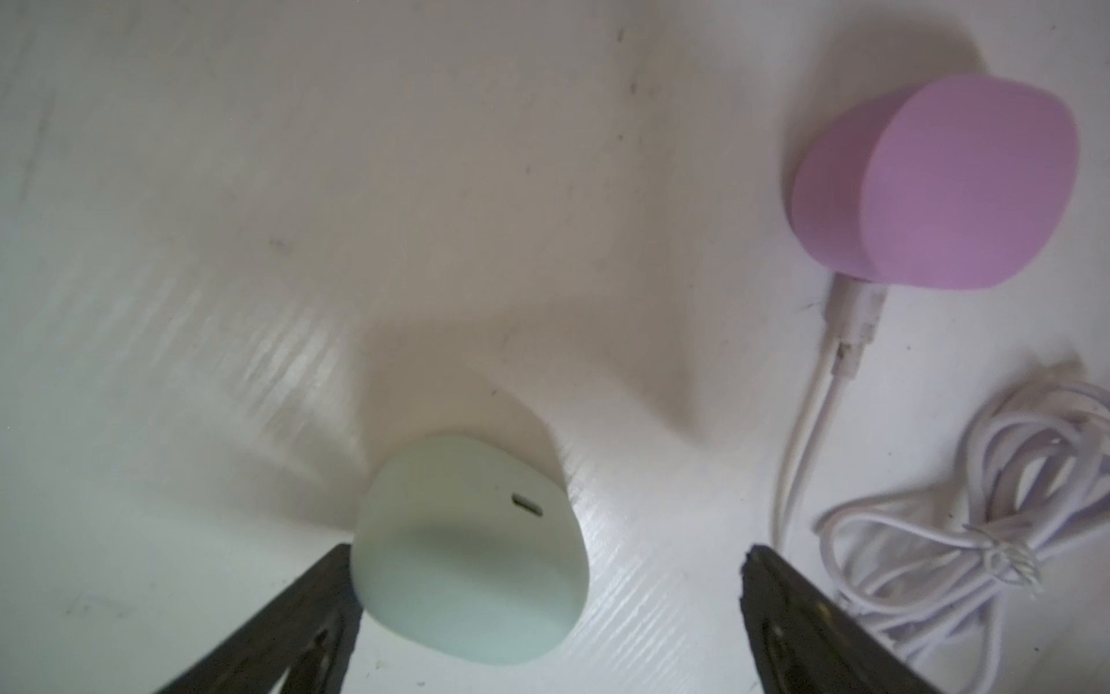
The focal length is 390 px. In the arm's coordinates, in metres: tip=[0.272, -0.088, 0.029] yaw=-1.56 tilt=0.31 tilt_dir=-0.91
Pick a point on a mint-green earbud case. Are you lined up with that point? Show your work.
Mint-green earbud case: pixel (467, 553)
Going straight down, the gripper lands at: (553, 564)
Offset right in the picture ≈ -0.020 m
Offset up in the picture ≈ 0.015 m
Picture right, in the arm's axes = (cos(yaw), sin(yaw)) = (cos(-1.56), sin(-1.56)) = (0.011, -1.000)
Picture up, in the arm's axes = (-sin(yaw), cos(yaw)) = (1.000, 0.011)
Move = offset right × picture right + offset up × picture up = -0.020 × (0.011, -1.000) + 0.015 × (1.000, 0.011) = (0.015, 0.020) m
New position = tip + move = (0.272, -0.088) + (0.015, 0.020) = (0.287, -0.068) m
Length of the move = √(0.015² + 0.020²) = 0.025 m
Lined up (within 0.02 m)? 0.025 ≥ 0.02, so no
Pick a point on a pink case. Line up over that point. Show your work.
Pink case: pixel (937, 185)
Going straight down, the gripper lands at: (553, 564)
Offset right in the picture ≈ 0.082 m
Offset up in the picture ≈ 0.083 m
Picture right, in the arm's axes = (cos(yaw), sin(yaw)) = (cos(-1.56), sin(-1.56)) = (0.011, -1.000)
Picture up, in the arm's axes = (-sin(yaw), cos(yaw)) = (1.000, 0.011)
Move = offset right × picture right + offset up × picture up = 0.082 × (0.011, -1.000) + 0.083 × (1.000, 0.011) = (0.084, -0.081) m
New position = tip + move = (0.272, -0.088) + (0.084, -0.081) = (0.356, -0.169) m
Length of the move = √(0.084² + (-0.081)²) = 0.117 m
Lined up before the move (within 0.02 m)? 0.117 ≥ 0.02, so no
